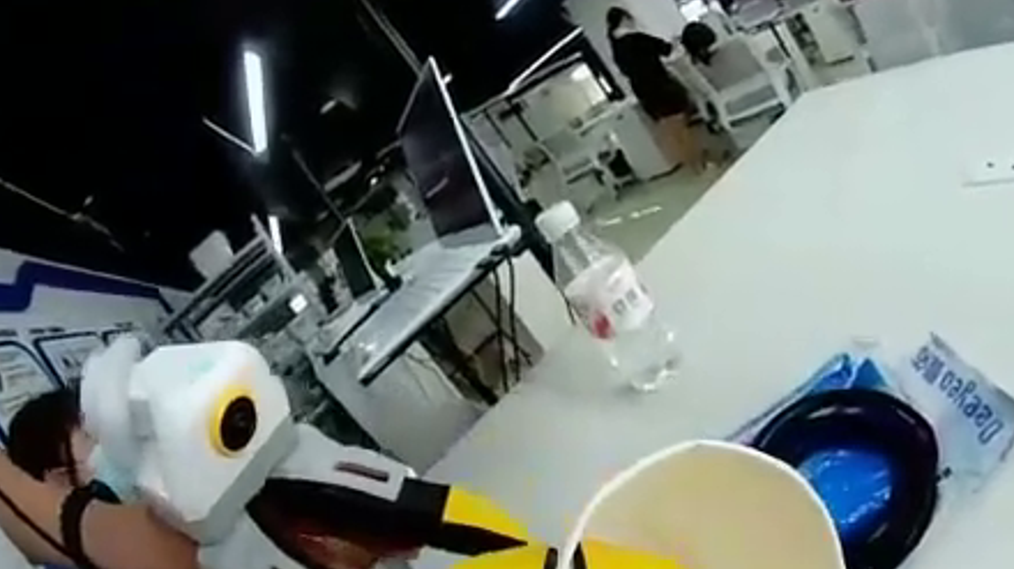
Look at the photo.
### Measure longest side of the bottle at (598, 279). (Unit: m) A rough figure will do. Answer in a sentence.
Judging from the image, the bottle at (598, 279) is about 0.18 m long.

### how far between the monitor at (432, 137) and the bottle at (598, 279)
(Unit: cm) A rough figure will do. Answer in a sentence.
The monitor at (432, 137) and the bottle at (598, 279) are 42 cm apart.

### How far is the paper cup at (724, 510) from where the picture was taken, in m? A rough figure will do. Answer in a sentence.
The paper cup at (724, 510) is at a depth of 0.12 m.

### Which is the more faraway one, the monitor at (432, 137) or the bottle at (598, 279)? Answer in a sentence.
Of the monitor at (432, 137) and the bottle at (598, 279), the one with the larger depth is the monitor.

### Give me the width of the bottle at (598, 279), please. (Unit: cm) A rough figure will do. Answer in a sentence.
The bottle at (598, 279) is approximately 6 cm in width.

